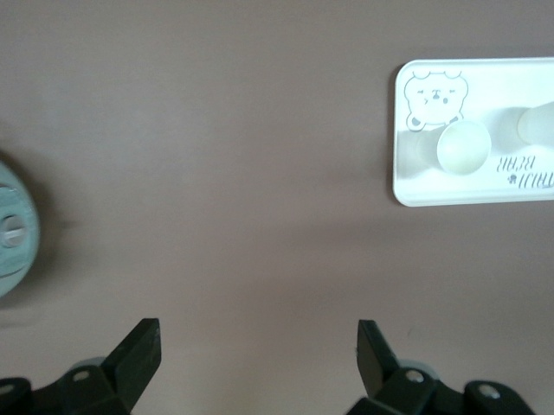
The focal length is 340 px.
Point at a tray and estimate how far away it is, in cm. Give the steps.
Position in the image: (497, 97)
Edge pixels: (473, 60), (473, 202)
Size in the image = 202 - 60 = 142 px
True size ≈ 22.4 cm
Distance from the camera = focal length × true size / size in the image = 340 × 22.4 / 142 = 53.6 cm
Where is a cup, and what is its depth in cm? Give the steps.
Position in the image: (456, 149)
Edge pixels: (447, 125), (462, 174)
Size in the image = √((462 - 447)² + (174 - 125)²) = 51 px
True size ≈ 7.2 cm
Distance from the camera = focal length × true size / size in the image = 340 × 7.2 / 51 = 48.0 cm
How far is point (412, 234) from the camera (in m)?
0.557
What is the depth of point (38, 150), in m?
0.489
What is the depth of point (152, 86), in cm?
48.6
